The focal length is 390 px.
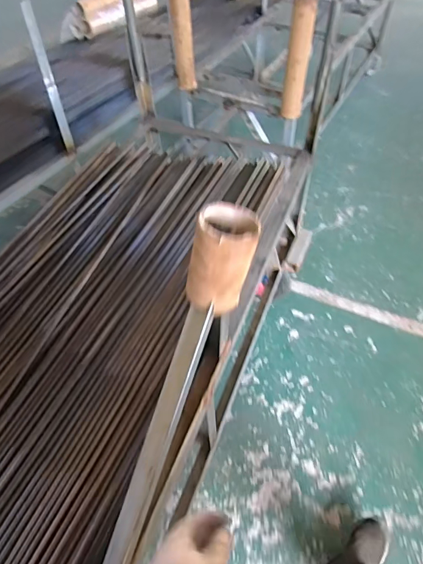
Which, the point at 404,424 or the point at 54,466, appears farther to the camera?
the point at 404,424

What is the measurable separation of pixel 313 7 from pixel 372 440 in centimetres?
162.9

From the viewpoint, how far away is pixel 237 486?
4.641 feet

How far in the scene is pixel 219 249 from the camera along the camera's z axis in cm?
50.4

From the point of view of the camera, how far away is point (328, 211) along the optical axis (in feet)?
7.546

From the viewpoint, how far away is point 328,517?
1.353 metres

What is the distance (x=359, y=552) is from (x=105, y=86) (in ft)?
6.946

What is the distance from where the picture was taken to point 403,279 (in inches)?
78.96

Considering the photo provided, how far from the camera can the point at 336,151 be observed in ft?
8.403

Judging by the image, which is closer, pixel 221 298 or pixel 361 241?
pixel 221 298

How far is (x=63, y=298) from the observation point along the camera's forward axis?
0.820 meters

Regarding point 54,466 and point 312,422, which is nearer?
point 54,466

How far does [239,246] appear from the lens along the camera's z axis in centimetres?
50.3

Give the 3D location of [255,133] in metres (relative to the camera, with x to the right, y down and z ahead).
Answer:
(0.226, -0.762, 1.995)

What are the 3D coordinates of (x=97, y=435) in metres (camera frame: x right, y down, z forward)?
(-0.182, 0.246, 0.626)

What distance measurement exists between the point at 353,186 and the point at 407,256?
609 mm

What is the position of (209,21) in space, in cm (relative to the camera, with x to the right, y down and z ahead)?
(-0.9, -161.2, 240.8)

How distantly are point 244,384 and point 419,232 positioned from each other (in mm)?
1370

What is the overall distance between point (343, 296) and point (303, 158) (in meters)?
0.898

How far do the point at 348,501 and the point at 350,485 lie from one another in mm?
54

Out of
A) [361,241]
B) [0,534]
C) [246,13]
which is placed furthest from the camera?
[246,13]

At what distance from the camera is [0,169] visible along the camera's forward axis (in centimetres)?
154.9

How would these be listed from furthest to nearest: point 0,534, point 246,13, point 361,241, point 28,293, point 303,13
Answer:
point 246,13, point 361,241, point 303,13, point 28,293, point 0,534
